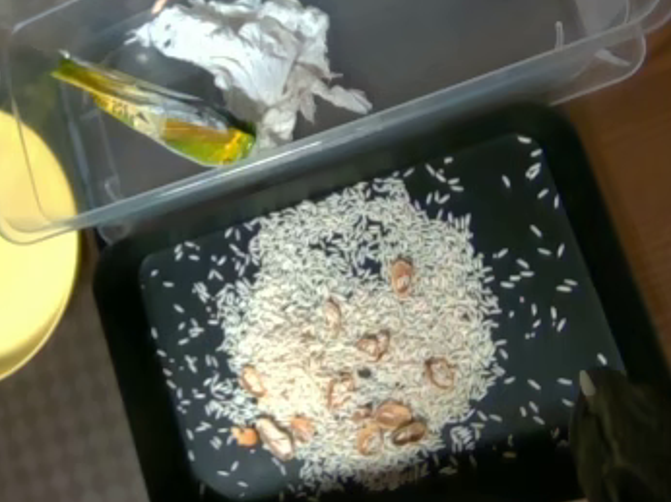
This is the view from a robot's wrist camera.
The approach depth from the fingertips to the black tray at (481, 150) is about 25.4 centimetres.
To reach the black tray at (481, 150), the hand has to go right.
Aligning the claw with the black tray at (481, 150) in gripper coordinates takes 12.4 centimetres right and 5.3 centimetres down.
